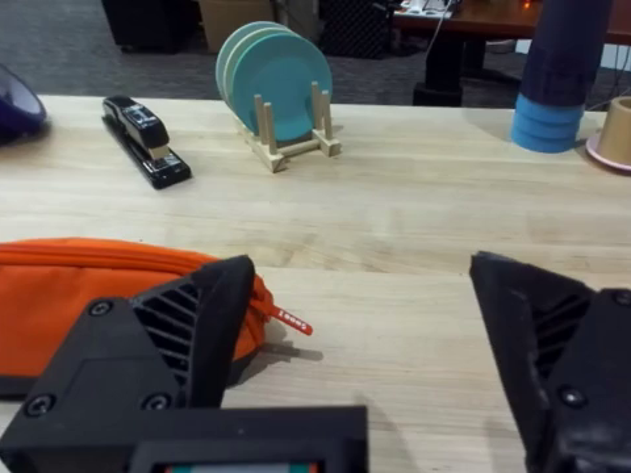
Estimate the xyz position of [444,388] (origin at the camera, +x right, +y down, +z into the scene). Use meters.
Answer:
(0.086, 0.101, 0.313)

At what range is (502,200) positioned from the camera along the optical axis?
0.463m

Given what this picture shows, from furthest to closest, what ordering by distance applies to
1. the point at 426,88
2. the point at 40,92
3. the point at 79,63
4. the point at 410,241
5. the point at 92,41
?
1. the point at 92,41
2. the point at 79,63
3. the point at 40,92
4. the point at 426,88
5. the point at 410,241

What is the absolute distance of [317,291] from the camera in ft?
1.272

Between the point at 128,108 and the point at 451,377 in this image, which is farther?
the point at 128,108

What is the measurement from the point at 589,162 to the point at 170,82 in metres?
2.891

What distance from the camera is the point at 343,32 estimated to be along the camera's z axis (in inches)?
123.64

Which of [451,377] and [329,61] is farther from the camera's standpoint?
[329,61]

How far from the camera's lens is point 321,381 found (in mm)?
325

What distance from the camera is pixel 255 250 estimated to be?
43.0 centimetres

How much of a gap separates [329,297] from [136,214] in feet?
0.717

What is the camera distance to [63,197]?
0.509 meters

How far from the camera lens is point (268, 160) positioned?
518 mm

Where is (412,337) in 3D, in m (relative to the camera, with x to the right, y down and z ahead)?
(0.071, 0.073, 0.347)

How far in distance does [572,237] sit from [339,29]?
119.82 inches

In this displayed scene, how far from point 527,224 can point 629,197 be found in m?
0.119

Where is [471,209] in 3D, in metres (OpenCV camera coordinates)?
(0.151, -0.026, 0.455)

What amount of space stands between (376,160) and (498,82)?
2.600m

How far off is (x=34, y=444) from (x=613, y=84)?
318.4cm

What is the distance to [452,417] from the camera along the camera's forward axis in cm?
29.8

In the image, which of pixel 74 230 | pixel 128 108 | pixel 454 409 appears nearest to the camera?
pixel 454 409

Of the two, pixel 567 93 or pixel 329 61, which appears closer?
pixel 567 93

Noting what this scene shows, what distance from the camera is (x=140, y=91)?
114.26 inches
